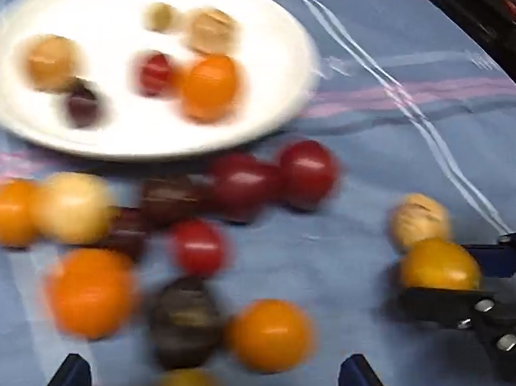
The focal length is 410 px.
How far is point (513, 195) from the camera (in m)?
0.28
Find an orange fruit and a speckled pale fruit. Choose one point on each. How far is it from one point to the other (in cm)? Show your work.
Orange fruit: pixel (211, 81), depth ≈ 23.2 cm
Speckled pale fruit: pixel (75, 206), depth ≈ 19.2 cm
Difference across the image ≈ 10.6 cm
Depth difference = 23.2 - 19.2 = 4.0 cm
Total distance = √(difference across the image² + depth difference²) = √(10.6² + 4.0²) = 11.3 cm
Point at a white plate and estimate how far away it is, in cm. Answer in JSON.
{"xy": [94, 7], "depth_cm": 31.1}
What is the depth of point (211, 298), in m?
0.20
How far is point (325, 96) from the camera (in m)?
0.29
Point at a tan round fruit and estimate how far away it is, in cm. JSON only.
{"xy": [53, 57], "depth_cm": 24.2}
